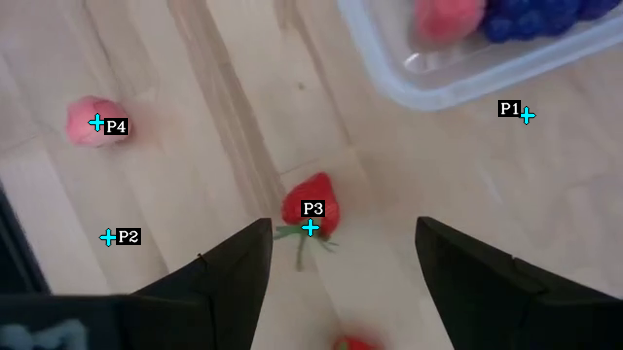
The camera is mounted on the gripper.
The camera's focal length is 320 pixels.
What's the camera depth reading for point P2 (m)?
Roughly 0.205 m.
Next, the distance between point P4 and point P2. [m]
Roughly 0.080 m.
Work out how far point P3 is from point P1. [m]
Roughly 0.128 m.
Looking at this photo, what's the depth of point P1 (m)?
Roughly 0.163 m.
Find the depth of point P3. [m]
Roughly 0.156 m.
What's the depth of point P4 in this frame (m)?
Roughly 0.170 m.
